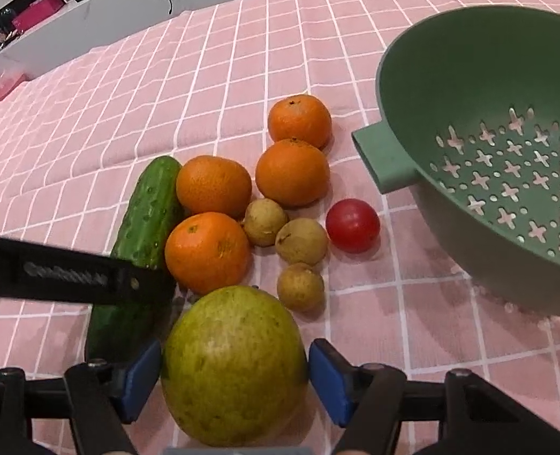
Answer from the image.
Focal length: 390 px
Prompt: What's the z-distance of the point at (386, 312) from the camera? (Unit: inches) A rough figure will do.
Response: 8 in

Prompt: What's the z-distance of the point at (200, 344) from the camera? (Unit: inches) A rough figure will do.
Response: 5 in

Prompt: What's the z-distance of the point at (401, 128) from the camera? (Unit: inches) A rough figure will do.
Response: 8 in

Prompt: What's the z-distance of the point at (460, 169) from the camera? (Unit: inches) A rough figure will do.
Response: 9 in

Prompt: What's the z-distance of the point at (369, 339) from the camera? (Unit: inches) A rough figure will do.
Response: 8 in

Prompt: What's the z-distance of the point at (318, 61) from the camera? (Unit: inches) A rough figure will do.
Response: 14 in

